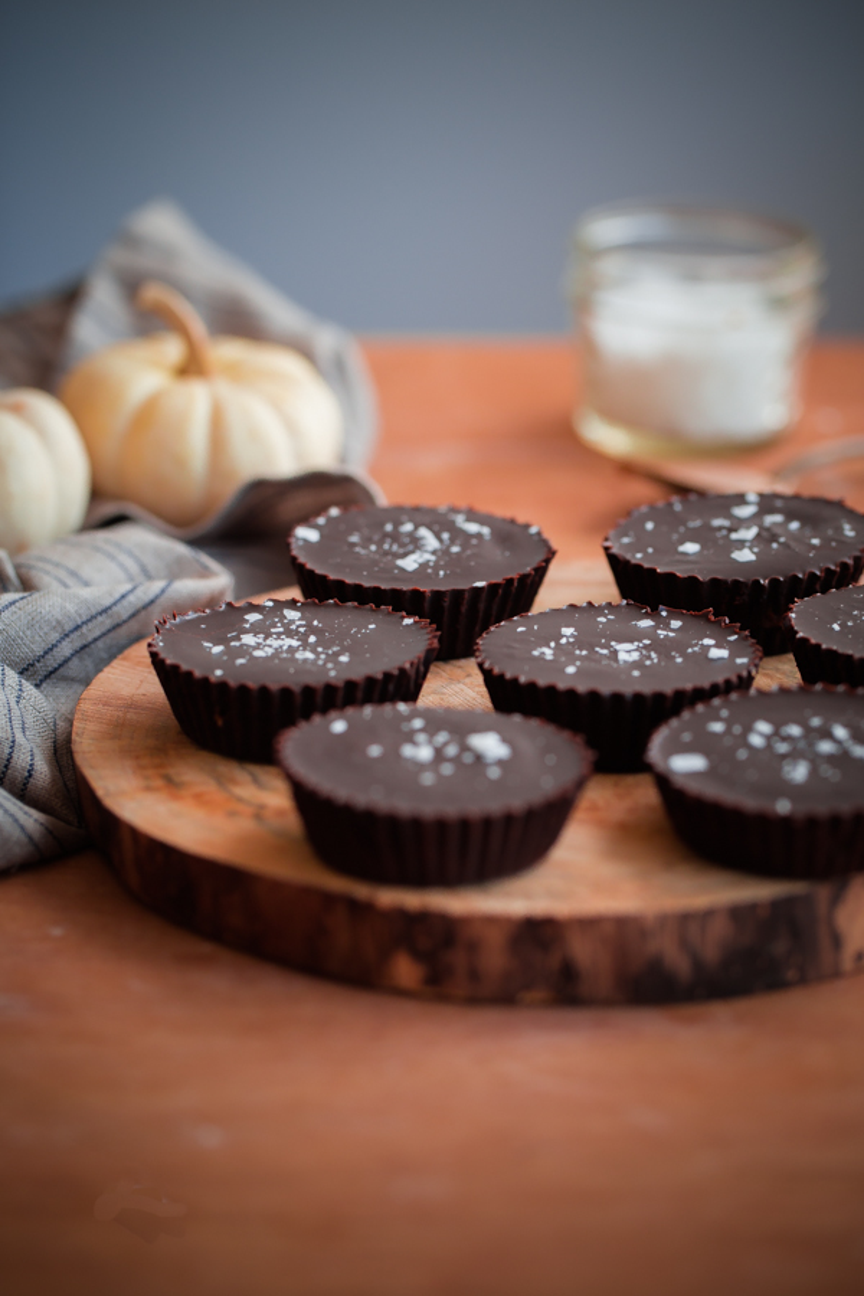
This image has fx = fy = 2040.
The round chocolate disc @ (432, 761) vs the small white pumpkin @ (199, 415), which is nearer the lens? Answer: The round chocolate disc, by the look of it.
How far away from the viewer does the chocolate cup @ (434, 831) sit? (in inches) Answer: About 16.8 inches from the camera.
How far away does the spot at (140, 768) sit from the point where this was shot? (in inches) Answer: It's about 19.0 inches away.
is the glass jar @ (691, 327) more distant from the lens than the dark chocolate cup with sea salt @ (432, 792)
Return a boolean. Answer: True
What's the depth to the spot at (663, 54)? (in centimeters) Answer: It's roughly 100.1 centimeters from the lens.
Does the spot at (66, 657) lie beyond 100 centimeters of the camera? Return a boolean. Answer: False
